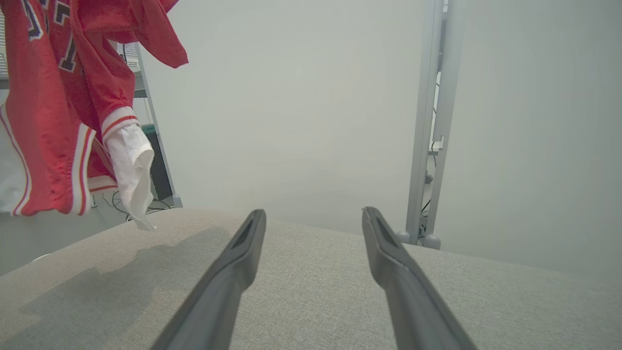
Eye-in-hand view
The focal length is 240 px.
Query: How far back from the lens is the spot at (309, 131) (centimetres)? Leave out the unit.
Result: 68.5
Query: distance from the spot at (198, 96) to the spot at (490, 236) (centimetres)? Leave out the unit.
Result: 95.6
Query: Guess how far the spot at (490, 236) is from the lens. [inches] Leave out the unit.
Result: 22.1
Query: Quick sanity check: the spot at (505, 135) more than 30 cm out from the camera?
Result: Yes
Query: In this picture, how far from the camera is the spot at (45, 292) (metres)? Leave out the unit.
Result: 0.313
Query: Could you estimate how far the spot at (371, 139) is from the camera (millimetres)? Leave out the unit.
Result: 618
